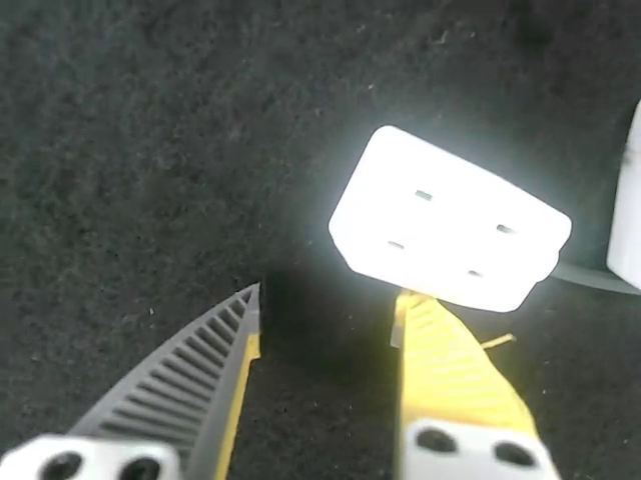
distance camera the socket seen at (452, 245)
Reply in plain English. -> Close to 94 millimeters.
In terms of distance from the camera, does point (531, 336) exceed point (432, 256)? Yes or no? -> yes
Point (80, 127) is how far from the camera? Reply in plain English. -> Approximately 99 millimeters.
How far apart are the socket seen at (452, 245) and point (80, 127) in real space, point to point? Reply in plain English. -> Roughly 83 millimeters.
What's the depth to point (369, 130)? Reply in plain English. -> The camera is 104 millimeters from point (369, 130).
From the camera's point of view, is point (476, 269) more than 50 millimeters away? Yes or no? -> yes
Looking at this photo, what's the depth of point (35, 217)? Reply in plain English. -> Estimated at 107 millimeters.
